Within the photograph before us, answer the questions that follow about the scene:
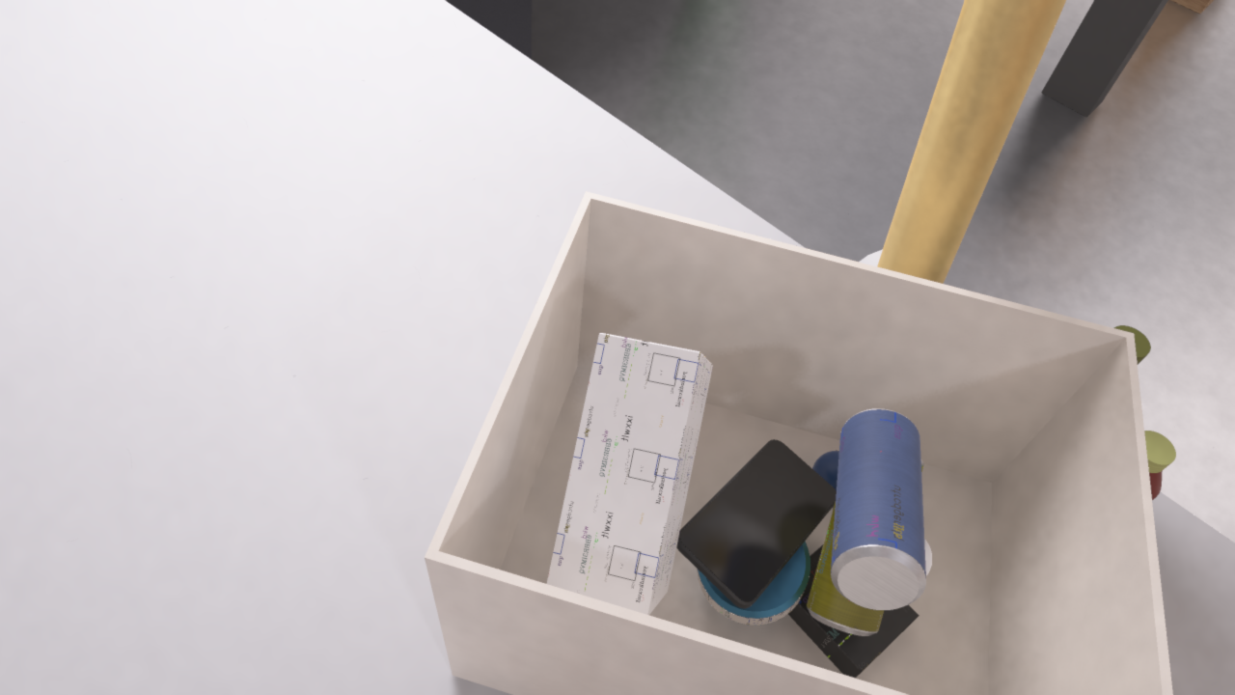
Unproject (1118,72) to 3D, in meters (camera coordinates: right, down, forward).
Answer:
(1.229, -0.673, 2.132)

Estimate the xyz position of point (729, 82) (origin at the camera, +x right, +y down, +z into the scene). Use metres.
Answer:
(0.280, -0.659, 2.164)

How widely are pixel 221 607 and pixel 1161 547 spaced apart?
2.561 feet

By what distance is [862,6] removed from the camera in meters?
2.419

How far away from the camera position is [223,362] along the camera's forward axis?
788 mm

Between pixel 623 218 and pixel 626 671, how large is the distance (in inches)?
12.45

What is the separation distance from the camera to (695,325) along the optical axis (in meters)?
0.721

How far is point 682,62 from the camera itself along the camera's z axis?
7.206 ft

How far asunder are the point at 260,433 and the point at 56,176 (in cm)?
40.7

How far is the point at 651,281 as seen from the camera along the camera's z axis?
2.275 ft

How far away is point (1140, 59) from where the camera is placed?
2.379 meters

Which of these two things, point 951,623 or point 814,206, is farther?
point 814,206

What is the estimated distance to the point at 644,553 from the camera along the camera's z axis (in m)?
0.523

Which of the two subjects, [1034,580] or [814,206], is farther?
[814,206]

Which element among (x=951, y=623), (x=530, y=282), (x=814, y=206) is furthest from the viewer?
(x=814, y=206)

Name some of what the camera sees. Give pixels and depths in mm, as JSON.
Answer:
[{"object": "box", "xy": [630, 472], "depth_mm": 530}]

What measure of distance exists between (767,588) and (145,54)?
93.9 cm

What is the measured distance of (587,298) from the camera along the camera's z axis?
73.2cm
